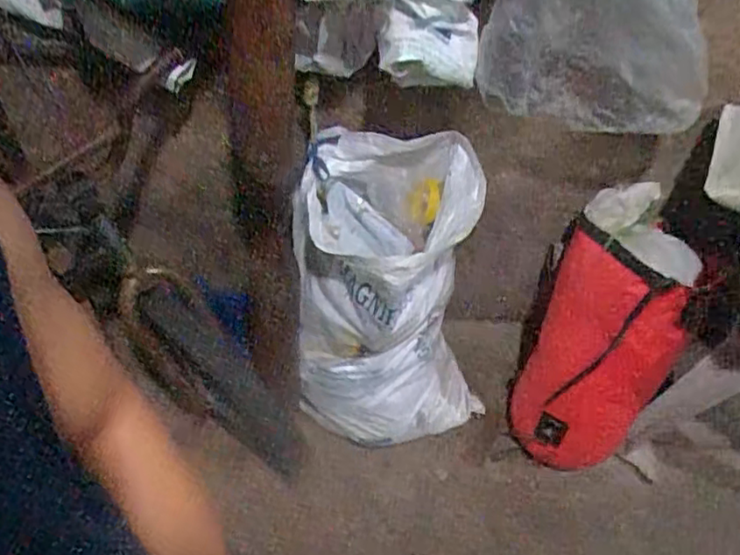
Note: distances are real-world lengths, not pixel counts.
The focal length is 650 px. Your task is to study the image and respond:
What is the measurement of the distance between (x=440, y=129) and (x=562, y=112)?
18.6cm

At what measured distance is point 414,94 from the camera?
95.2 cm

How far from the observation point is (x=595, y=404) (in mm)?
1331

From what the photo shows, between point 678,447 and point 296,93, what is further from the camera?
point 678,447

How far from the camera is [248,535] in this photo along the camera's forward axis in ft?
4.464

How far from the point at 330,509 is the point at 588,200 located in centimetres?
85.2

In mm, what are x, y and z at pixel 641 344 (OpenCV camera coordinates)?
(501, 124, 1194)

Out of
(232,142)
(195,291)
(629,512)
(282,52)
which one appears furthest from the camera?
(629,512)

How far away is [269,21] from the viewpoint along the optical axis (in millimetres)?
888

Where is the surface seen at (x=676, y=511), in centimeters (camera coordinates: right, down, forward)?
(64.4, 49.3, 136.2)

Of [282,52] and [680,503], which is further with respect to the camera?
[680,503]

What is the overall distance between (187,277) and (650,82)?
0.823m

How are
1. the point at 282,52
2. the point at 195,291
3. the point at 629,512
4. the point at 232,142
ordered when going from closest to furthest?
the point at 282,52 → the point at 232,142 → the point at 195,291 → the point at 629,512

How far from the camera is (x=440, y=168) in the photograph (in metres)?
1.076

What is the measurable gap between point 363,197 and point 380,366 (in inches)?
13.67

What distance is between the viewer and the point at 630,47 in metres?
0.826

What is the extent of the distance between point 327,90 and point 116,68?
314 millimetres

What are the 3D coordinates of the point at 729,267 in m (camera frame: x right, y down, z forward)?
(0.566, -0.016, 1.020)

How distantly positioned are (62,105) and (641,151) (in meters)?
0.893

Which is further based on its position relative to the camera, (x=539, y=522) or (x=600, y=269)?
(x=539, y=522)

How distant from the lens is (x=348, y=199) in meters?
1.164

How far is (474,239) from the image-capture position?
4.671 ft

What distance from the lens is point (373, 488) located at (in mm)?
1456
